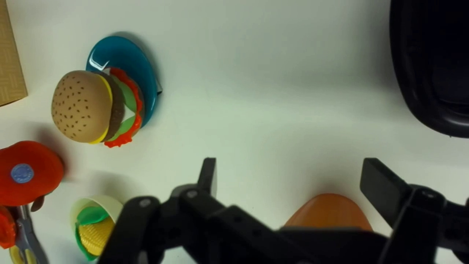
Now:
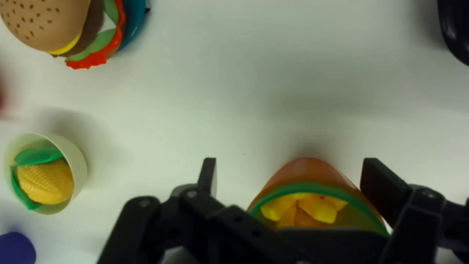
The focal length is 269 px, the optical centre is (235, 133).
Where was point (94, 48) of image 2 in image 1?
[122, 131]
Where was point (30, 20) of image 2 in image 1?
[72, 126]
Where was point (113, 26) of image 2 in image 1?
[133, 114]
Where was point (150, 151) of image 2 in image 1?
hidden
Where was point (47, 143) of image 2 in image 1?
[97, 204]
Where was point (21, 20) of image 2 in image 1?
[66, 126]
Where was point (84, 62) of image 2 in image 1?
[116, 141]
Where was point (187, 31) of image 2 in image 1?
[192, 106]
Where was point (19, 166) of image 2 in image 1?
[80, 225]
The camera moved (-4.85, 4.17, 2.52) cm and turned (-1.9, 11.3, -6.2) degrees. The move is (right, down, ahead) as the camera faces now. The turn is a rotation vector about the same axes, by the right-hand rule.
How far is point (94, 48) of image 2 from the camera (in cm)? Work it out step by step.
Same point in image 1: (122, 131)
Lens distortion: small
Without the rotation = (122, 131) rotated by (1.9, -11.3, 6.2) degrees = (54, 105)
Shift in y = 105 - 48 = 57 px
Pixels from centre = 105 - 133 = -28 px
Depth = (focal length * move down - pixels from centre * move ahead) / shift = (269 * 4.17 - (-28) * 2.52) / 57 = (1121.73 - (-70.56)) / 57 = 1192.29 / 57 = 20.9 cm
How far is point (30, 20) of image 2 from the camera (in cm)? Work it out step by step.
Same point in image 1: (72, 126)
Lens distortion: small
Without the rotation = (72, 126) rotated by (1.9, -11.3, 6.2) degrees = (-9, 92)
Shift in y = 92 - 20 = 72 px
Pixels from centre = 92 - 133 = -41 px
Depth = (focal length * move down - pixels from centre * move ahead) / shift = (269 * 4.17 - (-41) * 2.52) / 72 = (1121.73 - (-103.32)) / 72 = 1225.05 / 72 = 17.0 cm
